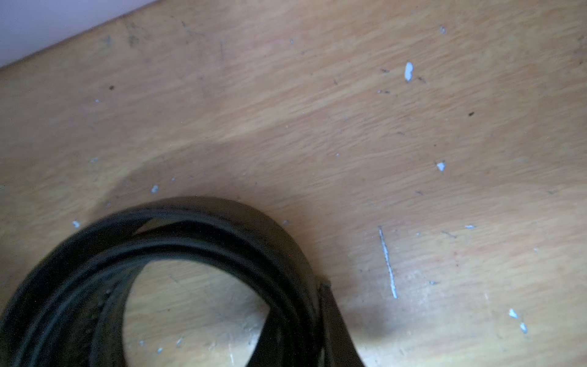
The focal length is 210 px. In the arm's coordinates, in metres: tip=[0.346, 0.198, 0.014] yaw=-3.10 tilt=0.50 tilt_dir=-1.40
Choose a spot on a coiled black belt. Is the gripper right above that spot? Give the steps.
Coiled black belt: at (64, 312)
Going straight down, the gripper lands at: (295, 299)
Gap right in the image ≈ -0.093 m
Gap up in the image ≈ 0.000 m
Image right, in the arm's axes = (cos(yaw), sin(yaw)) = (cos(-3.10), sin(-3.10)) = (-0.999, -0.042)
Image up, in the arm's axes = (-sin(yaw), cos(yaw)) = (0.042, -0.999)
Move = gap right × image right + gap up × image up = -0.093 × (-0.999, -0.042) + 0.000 × (0.042, -0.999) = (0.093, 0.004) m
Target = tip + move = (0.346, 0.198) + (0.093, 0.004) = (0.439, 0.202) m
Length of the move = √(0.093² + 0.004²) = 0.093 m
Lined up (within 0.02 m)? 0.093 ≥ 0.02, so no
